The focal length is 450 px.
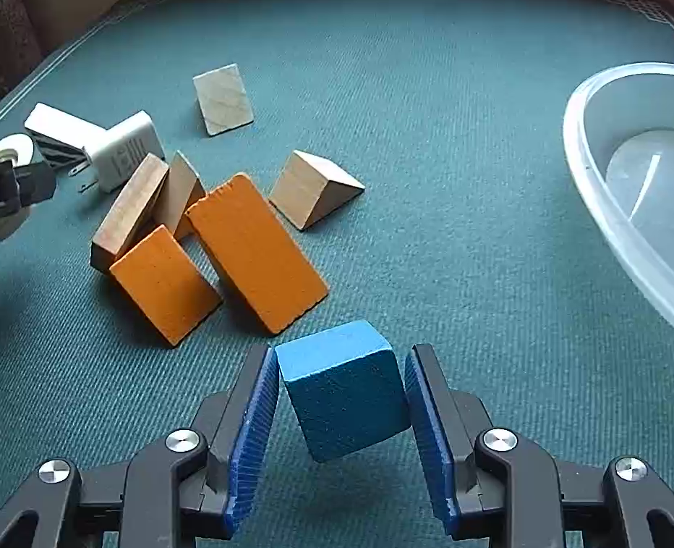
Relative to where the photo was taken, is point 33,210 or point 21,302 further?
point 33,210

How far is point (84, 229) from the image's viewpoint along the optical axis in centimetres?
22.4

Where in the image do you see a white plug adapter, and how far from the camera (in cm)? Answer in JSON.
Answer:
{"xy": [123, 151], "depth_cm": 22.9}

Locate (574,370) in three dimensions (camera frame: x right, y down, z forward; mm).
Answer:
(88, 37, 146)

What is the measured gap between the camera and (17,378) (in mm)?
169

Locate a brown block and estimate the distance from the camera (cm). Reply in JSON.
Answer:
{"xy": [130, 213], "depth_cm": 19.1}

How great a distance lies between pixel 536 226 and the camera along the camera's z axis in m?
0.19

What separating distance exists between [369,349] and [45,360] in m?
0.16

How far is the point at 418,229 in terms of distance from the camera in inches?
7.75

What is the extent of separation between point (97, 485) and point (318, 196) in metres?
0.15

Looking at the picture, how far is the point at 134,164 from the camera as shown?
239 millimetres

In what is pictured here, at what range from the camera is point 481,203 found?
7.93 inches

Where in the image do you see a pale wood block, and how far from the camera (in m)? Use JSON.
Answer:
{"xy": [222, 98], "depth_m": 0.259}

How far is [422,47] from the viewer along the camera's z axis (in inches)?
12.00

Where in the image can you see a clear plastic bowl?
(582, 158)

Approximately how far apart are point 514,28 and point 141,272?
344 millimetres

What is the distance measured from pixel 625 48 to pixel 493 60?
14.2 centimetres

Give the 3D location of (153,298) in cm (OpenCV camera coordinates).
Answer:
(-7.5, 1.1, 17.1)

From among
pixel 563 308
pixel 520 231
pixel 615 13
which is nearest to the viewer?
pixel 563 308

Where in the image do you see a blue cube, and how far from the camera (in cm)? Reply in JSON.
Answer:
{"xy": [343, 390], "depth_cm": 10.9}

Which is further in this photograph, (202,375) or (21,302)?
(21,302)

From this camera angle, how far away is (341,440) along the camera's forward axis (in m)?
0.11
